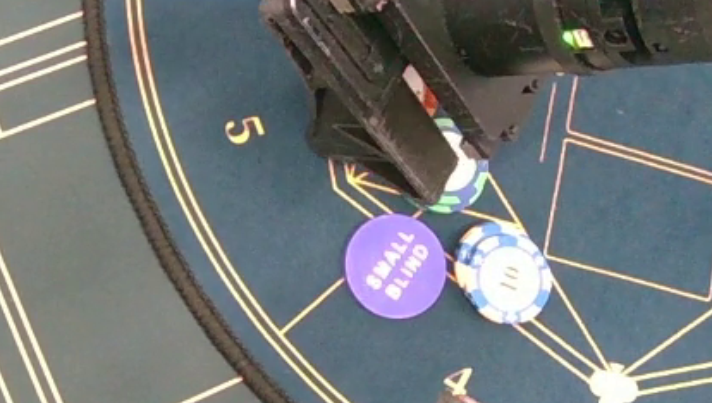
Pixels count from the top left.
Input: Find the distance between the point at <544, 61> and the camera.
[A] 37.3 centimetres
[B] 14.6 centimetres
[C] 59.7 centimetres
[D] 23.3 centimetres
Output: [D] 23.3 centimetres
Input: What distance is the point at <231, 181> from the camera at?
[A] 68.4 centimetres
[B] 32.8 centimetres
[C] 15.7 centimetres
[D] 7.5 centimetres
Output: [B] 32.8 centimetres
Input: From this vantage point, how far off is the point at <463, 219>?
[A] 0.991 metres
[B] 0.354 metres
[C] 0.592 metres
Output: [B] 0.354 metres
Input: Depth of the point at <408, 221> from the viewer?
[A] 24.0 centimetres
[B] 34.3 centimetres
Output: [B] 34.3 centimetres
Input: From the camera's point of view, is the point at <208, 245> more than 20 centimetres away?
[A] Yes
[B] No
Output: [A] Yes
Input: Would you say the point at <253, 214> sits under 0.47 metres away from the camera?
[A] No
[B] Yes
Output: [B] Yes
